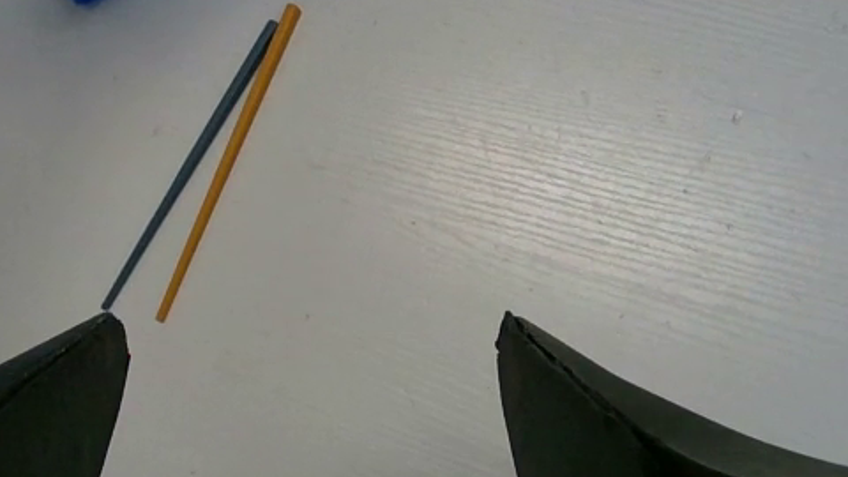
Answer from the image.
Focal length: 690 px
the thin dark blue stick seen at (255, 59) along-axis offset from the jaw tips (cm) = 24
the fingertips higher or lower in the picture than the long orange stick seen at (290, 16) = lower
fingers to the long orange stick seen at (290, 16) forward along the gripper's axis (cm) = 26
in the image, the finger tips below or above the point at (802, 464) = above
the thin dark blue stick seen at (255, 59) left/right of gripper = left
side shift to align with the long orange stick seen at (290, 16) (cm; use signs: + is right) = -2
